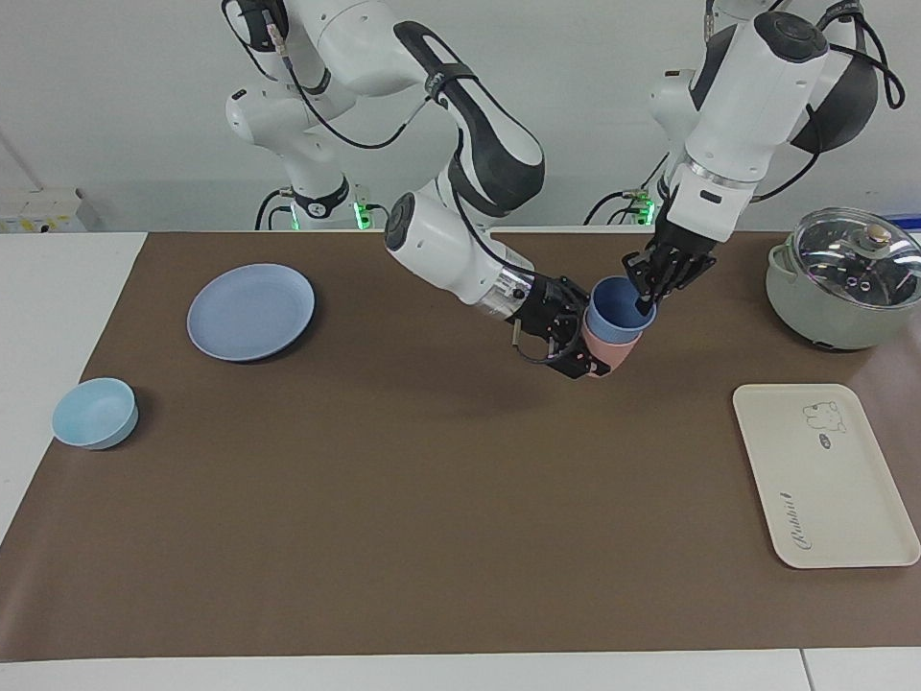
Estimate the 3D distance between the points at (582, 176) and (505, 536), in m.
1.37
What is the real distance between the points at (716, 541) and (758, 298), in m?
0.50
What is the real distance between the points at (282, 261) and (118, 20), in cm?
88.4
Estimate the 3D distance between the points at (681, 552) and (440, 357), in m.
0.51
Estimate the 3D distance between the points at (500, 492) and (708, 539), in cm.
31.8
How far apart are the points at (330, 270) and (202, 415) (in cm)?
36.4
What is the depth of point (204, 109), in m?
1.66
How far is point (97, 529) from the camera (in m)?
0.86
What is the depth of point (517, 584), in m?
0.83
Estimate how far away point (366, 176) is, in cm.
188.5
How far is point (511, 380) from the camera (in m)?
1.03
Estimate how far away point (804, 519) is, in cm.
88.9
